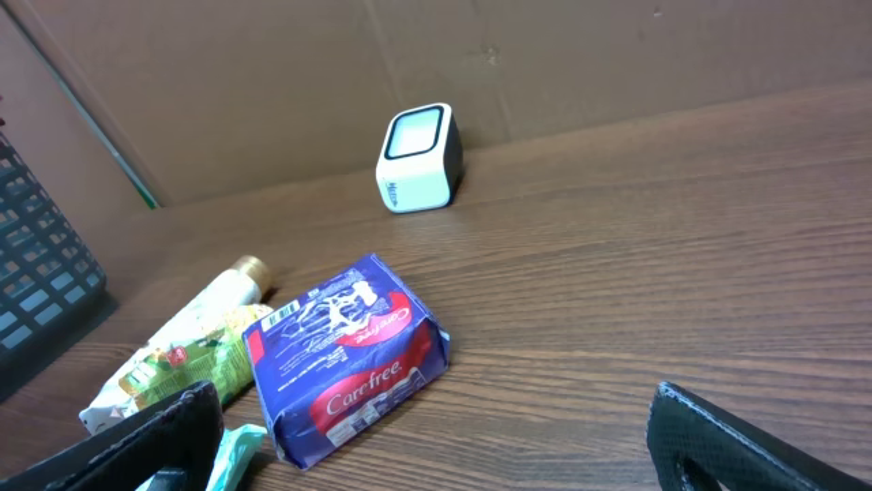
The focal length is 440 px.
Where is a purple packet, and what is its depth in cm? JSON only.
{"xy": [349, 348], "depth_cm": 29.5}
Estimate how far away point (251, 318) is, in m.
0.381
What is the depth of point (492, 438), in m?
0.270
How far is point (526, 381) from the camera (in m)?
0.295
